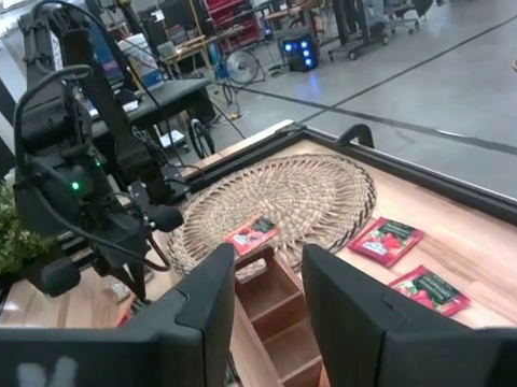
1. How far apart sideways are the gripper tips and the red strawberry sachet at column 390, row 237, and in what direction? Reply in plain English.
For the red strawberry sachet at column 390, row 237: 7.5 inches right.
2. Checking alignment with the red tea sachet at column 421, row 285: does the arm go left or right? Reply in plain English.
I'd say right.
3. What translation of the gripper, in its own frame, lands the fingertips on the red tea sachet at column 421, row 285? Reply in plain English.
Measured from the fingertips in the end effector's frame, the red tea sachet at column 421, row 285 lies 7.5 inches right, 6.6 inches down and 8.8 inches forward.
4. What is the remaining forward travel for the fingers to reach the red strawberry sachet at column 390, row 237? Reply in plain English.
About 12.3 inches along the axis.
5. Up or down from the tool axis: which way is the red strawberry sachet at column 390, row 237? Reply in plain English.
In the tool frame, the vertical direction toward the red strawberry sachet at column 390, row 237 is down.
